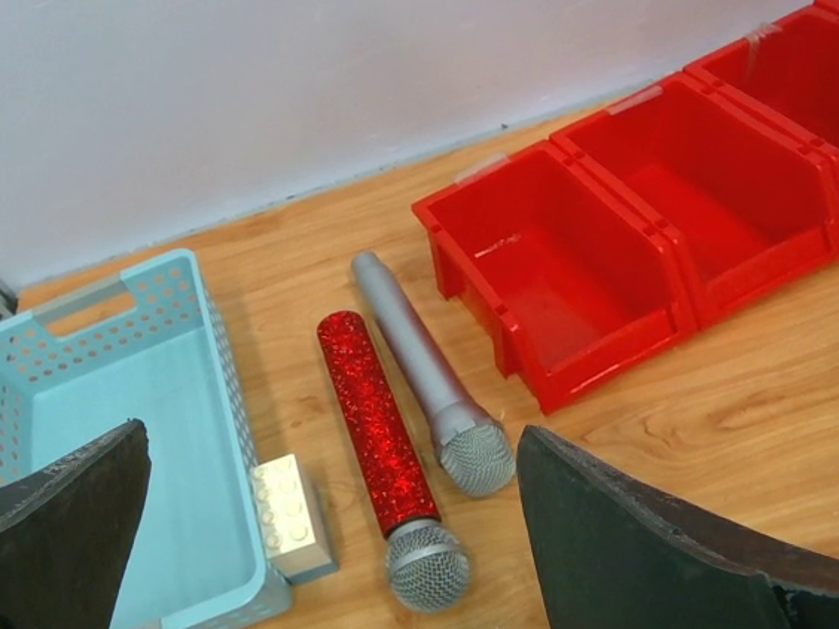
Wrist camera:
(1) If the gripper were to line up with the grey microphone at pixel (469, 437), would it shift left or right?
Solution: Right
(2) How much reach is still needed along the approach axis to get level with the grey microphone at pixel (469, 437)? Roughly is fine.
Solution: 14 cm
